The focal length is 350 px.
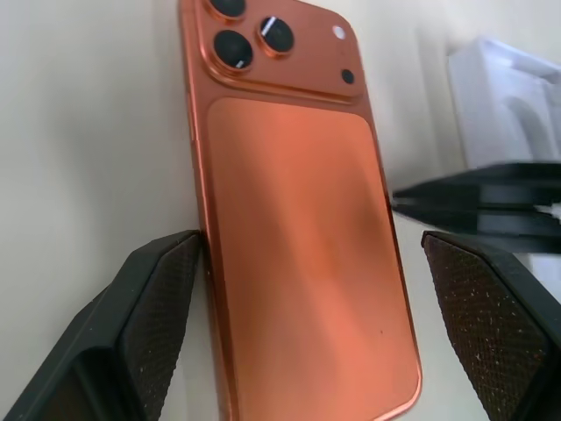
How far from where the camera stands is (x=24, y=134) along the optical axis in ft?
0.279

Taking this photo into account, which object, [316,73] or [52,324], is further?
[316,73]

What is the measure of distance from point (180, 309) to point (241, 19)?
8.5cm

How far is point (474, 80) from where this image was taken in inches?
7.48

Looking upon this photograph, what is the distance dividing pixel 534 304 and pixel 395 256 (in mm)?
62

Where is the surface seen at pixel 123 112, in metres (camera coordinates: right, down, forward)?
(-0.045, -0.028, 0.097)

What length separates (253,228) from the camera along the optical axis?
3.71 inches

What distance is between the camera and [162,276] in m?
0.070

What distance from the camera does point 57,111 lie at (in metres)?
0.090

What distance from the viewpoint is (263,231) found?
96 mm

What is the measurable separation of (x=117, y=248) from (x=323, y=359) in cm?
6.4

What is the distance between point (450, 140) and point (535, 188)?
0.269 feet

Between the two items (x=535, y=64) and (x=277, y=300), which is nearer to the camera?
(x=277, y=300)

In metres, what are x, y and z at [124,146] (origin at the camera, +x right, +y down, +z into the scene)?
(-0.044, -0.018, 0.096)

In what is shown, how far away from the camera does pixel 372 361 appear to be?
0.106m

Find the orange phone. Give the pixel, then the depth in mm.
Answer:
(298, 254), 100 mm

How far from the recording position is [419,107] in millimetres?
178
